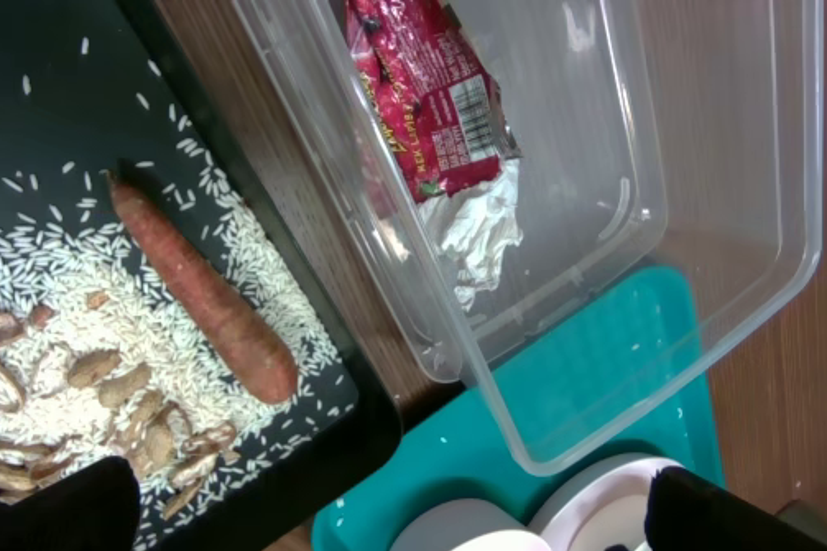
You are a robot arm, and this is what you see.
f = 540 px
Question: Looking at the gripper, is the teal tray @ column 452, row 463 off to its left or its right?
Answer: right

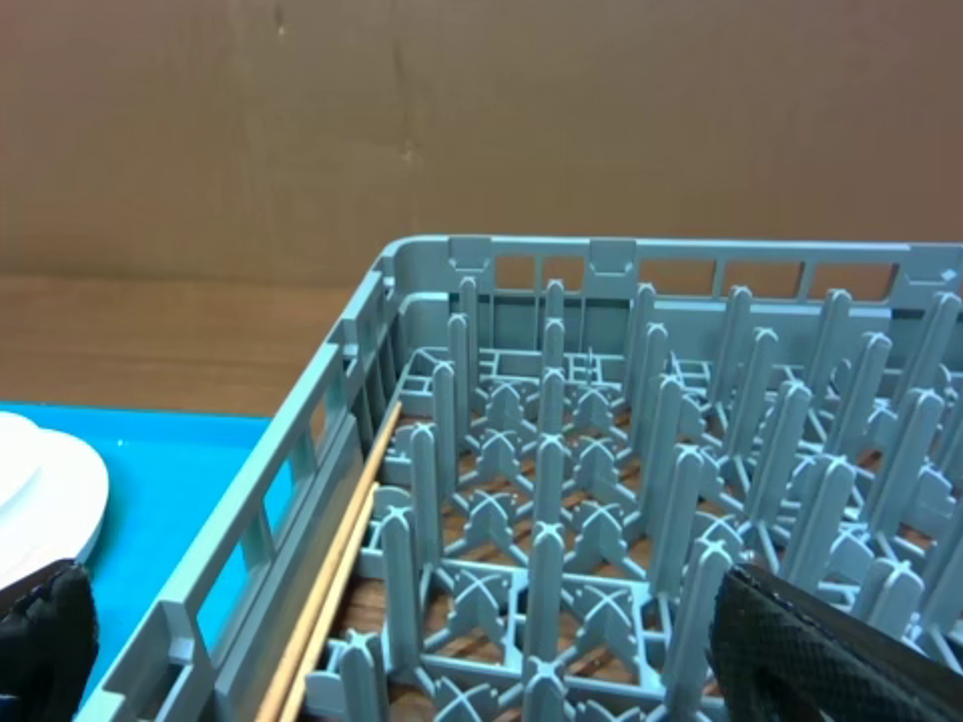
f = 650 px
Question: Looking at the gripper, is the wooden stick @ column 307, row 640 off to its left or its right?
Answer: left

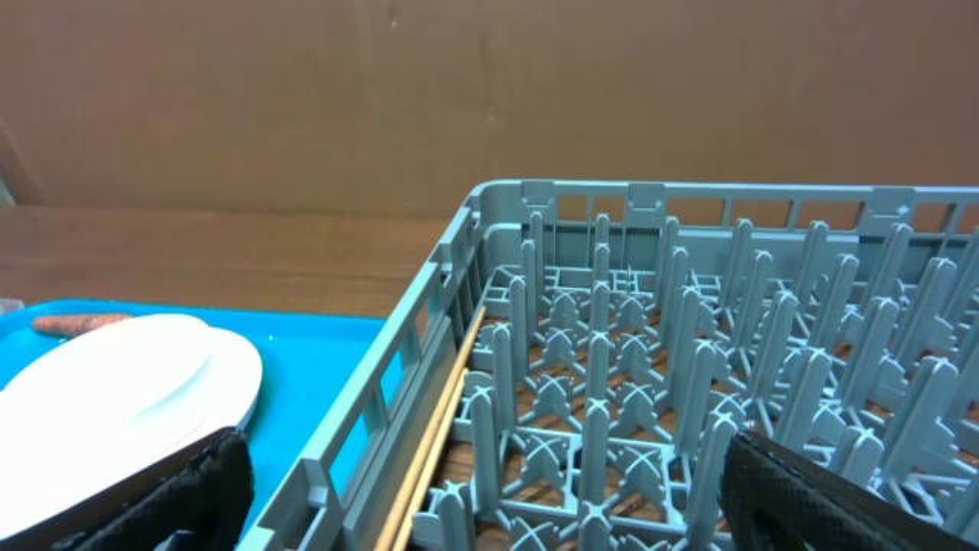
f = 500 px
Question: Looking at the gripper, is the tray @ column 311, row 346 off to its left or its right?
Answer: left

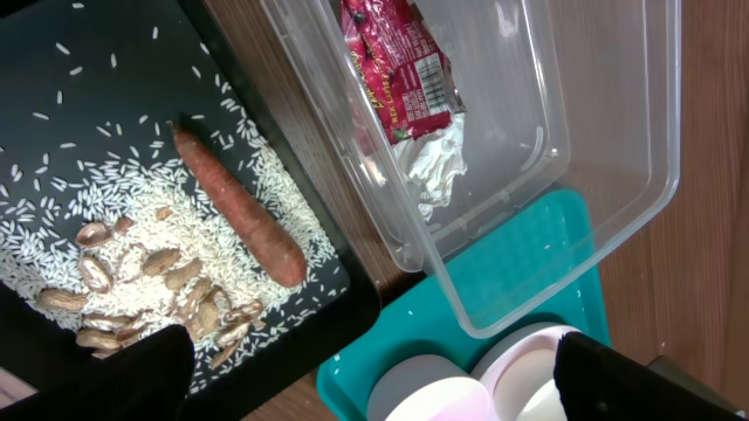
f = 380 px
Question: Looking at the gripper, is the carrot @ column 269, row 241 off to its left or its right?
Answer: left

